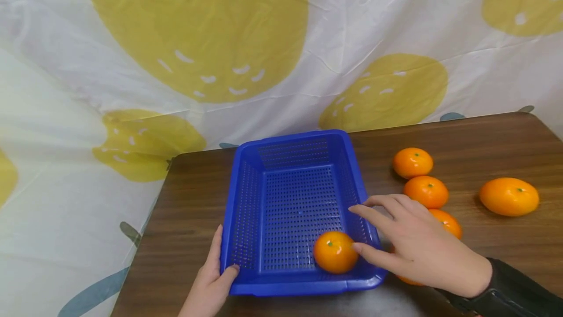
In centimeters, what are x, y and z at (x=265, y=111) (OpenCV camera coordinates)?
(-4.8, -13.0, 55.2)

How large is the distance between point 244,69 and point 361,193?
336 millimetres

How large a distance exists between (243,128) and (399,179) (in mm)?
415

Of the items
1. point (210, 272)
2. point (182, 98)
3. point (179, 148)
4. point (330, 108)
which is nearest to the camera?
point (210, 272)

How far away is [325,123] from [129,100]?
0.46m

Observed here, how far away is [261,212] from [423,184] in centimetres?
34.7

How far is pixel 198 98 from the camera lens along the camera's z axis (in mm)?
480

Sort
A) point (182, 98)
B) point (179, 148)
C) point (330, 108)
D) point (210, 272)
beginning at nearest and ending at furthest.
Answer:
point (210, 272), point (182, 98), point (330, 108), point (179, 148)

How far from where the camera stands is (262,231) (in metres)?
0.50

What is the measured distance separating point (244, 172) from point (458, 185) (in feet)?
1.56

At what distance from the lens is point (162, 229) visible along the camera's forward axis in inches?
22.19

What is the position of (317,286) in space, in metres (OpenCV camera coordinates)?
(0.048, 0.208, 0.336)

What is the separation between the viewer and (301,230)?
0.50 metres

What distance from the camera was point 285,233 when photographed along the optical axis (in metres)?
0.50

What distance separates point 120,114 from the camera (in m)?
0.49

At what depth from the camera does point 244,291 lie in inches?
13.70

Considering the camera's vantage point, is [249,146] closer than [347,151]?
No

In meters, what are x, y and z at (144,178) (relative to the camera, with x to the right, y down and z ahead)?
(-0.375, 0.056, 0.604)

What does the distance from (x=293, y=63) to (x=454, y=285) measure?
0.45 m

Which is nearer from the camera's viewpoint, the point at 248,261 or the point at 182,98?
the point at 248,261

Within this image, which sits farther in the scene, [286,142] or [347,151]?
[286,142]

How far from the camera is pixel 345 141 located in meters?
0.50

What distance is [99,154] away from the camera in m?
0.49
